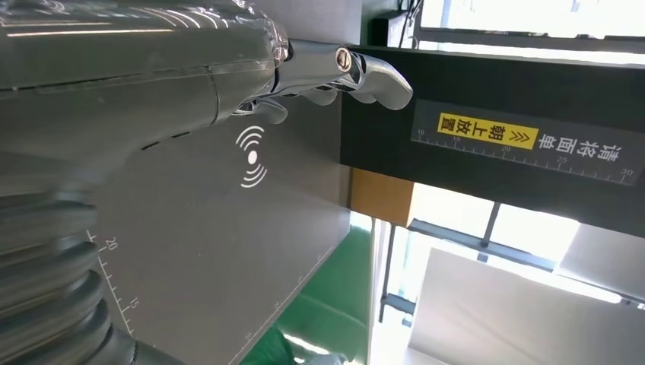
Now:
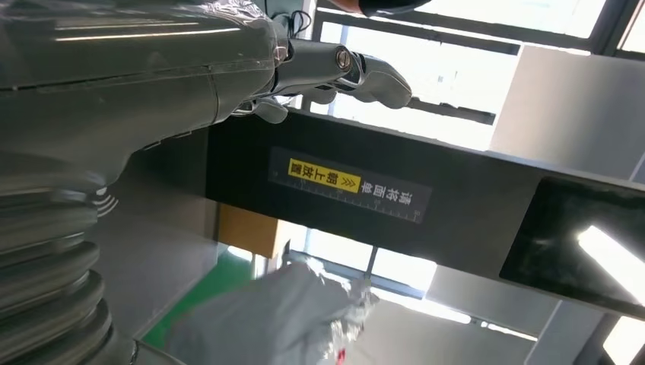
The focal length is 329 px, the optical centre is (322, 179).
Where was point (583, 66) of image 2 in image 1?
out of view
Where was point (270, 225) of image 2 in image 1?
[405, 191]
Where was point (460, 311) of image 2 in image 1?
[606, 287]
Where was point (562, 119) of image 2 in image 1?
out of view
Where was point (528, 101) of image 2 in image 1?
out of view
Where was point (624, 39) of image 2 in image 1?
out of view
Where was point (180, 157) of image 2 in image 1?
[318, 121]
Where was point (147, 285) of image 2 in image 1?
[294, 254]
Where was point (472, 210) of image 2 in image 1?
out of view
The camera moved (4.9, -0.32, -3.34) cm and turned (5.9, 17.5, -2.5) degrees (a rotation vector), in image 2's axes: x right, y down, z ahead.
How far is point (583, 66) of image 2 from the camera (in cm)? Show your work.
Same point in image 1: out of view, so can't triangulate
Estimated depth ≈ 178.4 cm
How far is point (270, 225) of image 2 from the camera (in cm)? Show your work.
Same point in image 1: (405, 191)
Lens distortion: small
Without the rotation = (405, 191) rotated by (-5.9, -17.5, 2.5) degrees = (302, 226)
Shift in x = 302 − 270 = 32 px
Pixels from centre = 302 − 322 = -20 px
Depth = (focal length × move right − pixels from centre × move ahead) / shift = (329 × 4.9 − (-20) × (-3.34)) / 32 = (1612.1 − 66.8) / 32 = 1545.3 / 32 = 48.3 cm
